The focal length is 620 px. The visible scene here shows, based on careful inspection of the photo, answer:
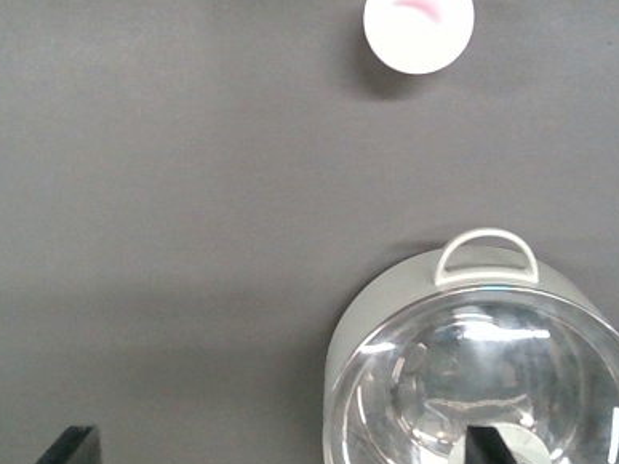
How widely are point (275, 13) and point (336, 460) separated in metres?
0.36

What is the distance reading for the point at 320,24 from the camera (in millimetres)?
524

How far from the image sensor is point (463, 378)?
1.790 ft

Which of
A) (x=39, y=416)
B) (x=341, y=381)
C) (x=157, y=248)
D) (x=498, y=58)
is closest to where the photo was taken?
(x=341, y=381)

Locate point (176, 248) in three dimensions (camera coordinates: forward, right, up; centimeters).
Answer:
(56.9, -12.2, -1.5)

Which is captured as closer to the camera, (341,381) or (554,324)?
(341,381)

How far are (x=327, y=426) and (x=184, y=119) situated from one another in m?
0.29

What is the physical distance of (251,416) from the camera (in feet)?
1.95

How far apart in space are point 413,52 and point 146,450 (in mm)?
451

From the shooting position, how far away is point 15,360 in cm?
60.2

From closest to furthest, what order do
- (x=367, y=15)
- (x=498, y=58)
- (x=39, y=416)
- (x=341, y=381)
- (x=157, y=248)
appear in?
(x=341, y=381)
(x=367, y=15)
(x=498, y=58)
(x=157, y=248)
(x=39, y=416)

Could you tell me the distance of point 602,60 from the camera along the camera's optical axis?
51.3cm

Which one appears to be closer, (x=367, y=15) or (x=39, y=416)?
(x=367, y=15)

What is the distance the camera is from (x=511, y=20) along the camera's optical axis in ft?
1.68

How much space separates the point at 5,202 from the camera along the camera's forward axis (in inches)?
22.53

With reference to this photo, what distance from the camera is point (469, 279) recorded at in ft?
1.42

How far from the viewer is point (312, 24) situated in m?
0.52

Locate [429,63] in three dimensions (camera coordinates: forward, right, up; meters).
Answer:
(0.481, 0.093, 0.131)

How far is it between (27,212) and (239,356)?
0.779 feet

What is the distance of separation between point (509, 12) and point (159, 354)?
43.8 cm

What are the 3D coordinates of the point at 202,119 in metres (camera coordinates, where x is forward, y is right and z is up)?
(0.545, -0.094, 0.099)

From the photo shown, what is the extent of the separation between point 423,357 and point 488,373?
0.06m
